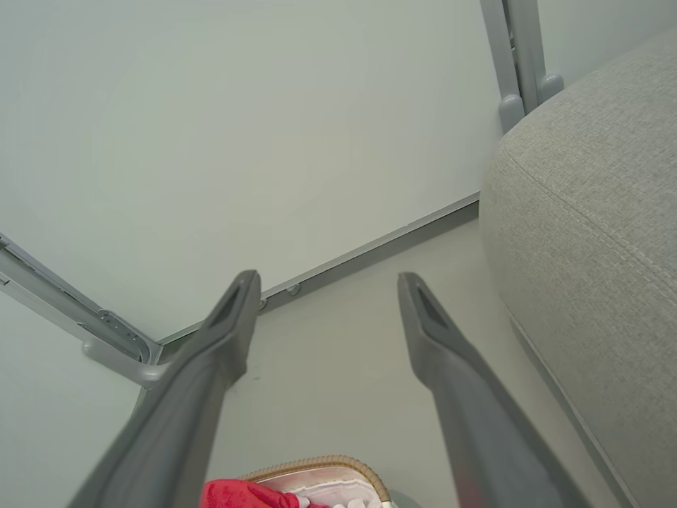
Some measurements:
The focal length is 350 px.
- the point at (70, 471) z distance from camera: 556 mm.
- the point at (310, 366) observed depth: 693 mm.
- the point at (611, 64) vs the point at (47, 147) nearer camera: The point at (611, 64).
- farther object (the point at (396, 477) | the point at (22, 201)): The point at (22, 201).
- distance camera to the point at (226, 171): 615 mm.
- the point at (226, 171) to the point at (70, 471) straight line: 593 mm.
